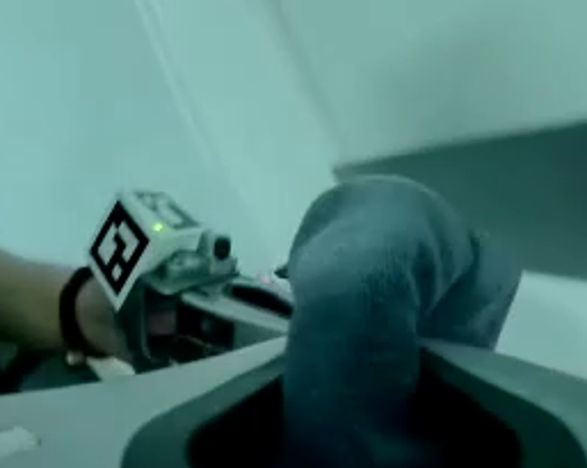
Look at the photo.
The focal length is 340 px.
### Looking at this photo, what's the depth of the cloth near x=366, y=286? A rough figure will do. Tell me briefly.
92 mm or so.

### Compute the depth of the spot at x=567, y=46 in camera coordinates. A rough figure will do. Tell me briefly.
Estimated at 345 mm.

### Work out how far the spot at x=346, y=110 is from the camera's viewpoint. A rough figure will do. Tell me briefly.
Depth: 958 mm.

